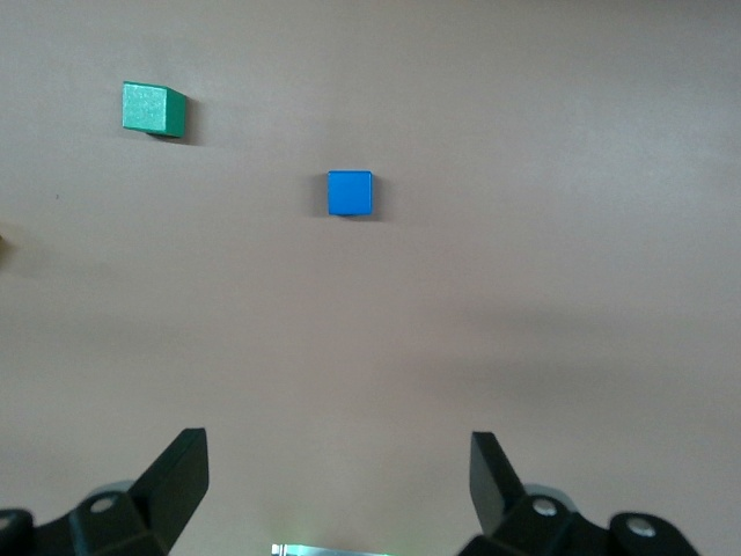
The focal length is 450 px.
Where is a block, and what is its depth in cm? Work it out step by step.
Location: (153, 107)
Endpoints: (150, 134), (156, 84)
Size in pixels = √((156 − 150)² + (134 − 84)²) = 50 px
True size ≈ 5.3 cm
Distance = focal length × true size / size in pixels = 450 × 5.3 / 50 = 47.7 cm
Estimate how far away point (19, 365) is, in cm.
60.6
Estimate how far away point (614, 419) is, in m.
0.628
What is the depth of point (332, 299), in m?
0.589
